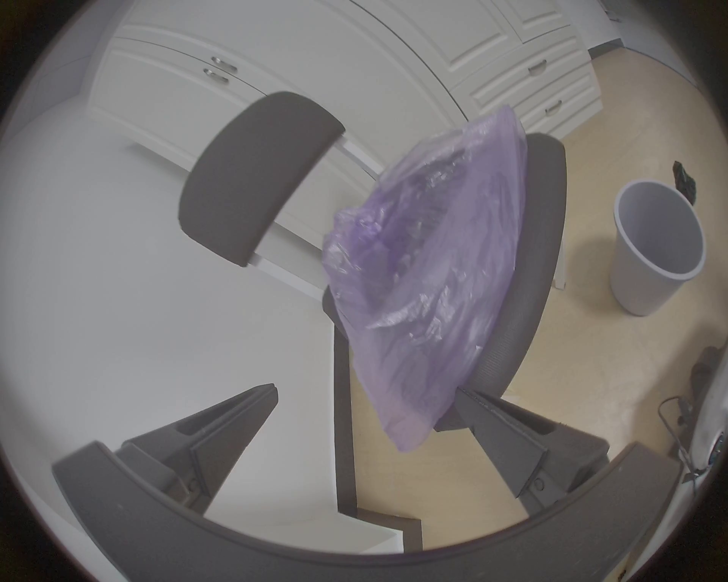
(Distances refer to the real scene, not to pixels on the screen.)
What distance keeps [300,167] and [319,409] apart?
793mm

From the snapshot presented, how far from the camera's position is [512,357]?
0.123 meters

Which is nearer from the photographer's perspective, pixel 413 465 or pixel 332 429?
pixel 413 465

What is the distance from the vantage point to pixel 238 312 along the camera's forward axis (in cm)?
67.1

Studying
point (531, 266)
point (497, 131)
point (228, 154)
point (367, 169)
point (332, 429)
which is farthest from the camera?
point (332, 429)

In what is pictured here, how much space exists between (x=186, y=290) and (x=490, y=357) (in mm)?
846

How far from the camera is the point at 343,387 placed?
0.823 metres

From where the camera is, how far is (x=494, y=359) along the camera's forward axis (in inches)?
5.00

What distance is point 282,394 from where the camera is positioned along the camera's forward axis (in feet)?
2.048

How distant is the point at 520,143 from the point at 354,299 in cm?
26.7

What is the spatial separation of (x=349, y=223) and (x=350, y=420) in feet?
2.611

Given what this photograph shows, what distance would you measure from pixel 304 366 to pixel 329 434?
0.288 metres

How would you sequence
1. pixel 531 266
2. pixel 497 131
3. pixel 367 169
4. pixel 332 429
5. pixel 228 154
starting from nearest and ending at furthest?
pixel 531 266 < pixel 497 131 < pixel 228 154 < pixel 367 169 < pixel 332 429

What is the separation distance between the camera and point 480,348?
0.134 meters

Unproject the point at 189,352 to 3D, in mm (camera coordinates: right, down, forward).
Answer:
(-547, 189, 470)

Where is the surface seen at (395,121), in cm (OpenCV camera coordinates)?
(10.1, -55.3, 50.7)

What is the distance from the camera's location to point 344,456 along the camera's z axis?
62.7cm

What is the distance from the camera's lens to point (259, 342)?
0.675 metres

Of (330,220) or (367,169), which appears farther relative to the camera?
(330,220)

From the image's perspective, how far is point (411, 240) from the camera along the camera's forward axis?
0.274 m

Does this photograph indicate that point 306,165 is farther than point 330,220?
No

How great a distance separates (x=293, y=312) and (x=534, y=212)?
886 mm

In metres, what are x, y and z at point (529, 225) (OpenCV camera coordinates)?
(0.157, -0.063, 0.146)
